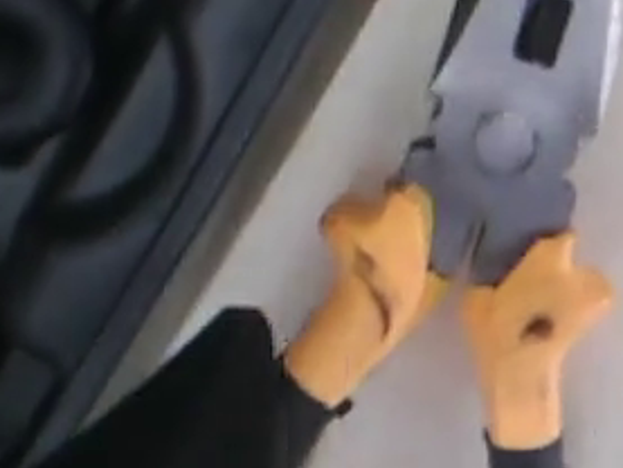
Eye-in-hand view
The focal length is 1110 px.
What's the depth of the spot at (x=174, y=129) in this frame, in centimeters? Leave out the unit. 15.2
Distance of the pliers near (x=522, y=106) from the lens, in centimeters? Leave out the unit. 15.9
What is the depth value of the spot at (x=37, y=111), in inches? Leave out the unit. 6.0
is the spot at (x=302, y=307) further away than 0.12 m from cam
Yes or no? Yes
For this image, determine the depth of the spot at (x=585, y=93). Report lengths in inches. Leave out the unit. 6.2
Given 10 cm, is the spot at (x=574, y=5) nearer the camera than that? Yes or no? No
